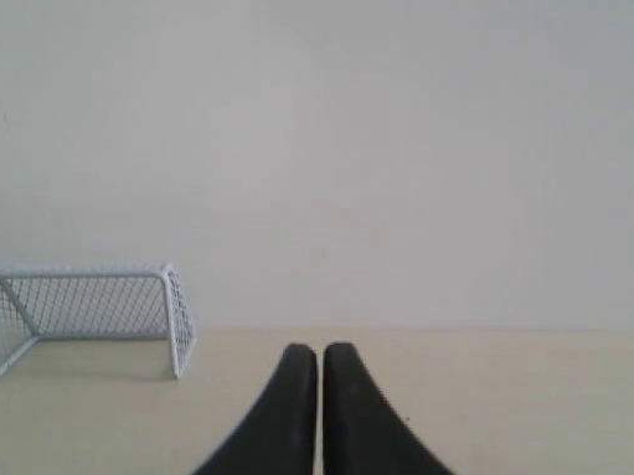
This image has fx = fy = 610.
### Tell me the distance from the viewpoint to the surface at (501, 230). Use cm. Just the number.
67.2

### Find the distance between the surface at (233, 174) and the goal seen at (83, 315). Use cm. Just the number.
24.6

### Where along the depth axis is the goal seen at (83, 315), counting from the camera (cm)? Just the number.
71.8

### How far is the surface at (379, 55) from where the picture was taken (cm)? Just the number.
60.8

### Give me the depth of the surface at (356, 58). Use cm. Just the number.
61.0

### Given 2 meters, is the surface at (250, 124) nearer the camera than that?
Yes.

